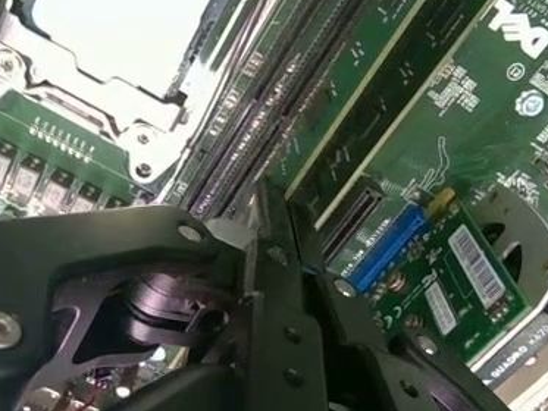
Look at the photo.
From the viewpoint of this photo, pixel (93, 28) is 168 millimetres away.
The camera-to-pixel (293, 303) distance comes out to 114 millimetres.
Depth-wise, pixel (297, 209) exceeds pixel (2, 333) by 95 millimetres.
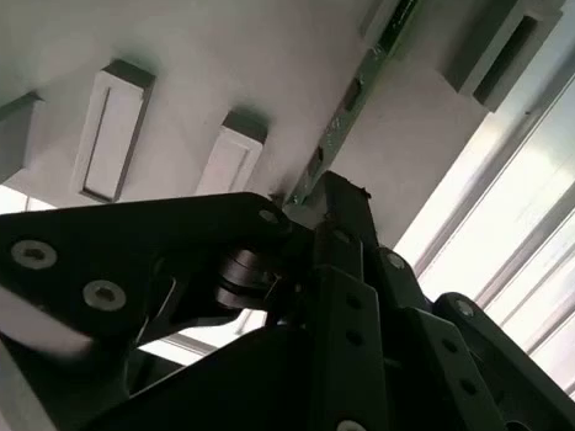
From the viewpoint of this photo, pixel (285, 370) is 81 millimetres away.
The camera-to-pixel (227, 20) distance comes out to 176 millimetres.
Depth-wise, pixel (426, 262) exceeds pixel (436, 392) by 147 millimetres.
